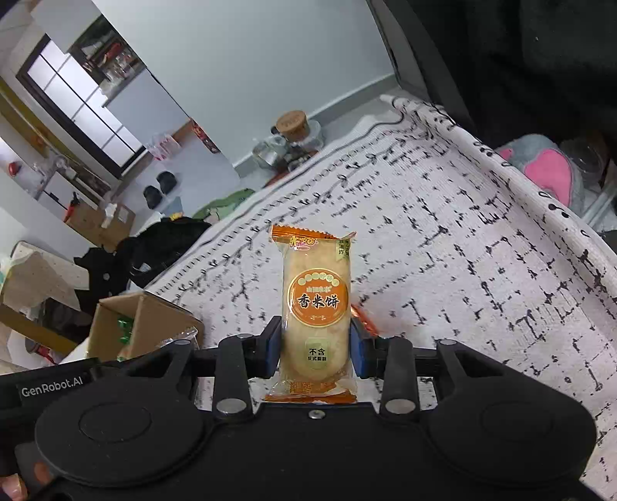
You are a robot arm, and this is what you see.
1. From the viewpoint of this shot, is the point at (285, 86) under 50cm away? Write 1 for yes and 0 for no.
0
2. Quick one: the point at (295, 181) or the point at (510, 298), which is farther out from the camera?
The point at (295, 181)
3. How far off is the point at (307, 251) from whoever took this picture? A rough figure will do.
~14cm
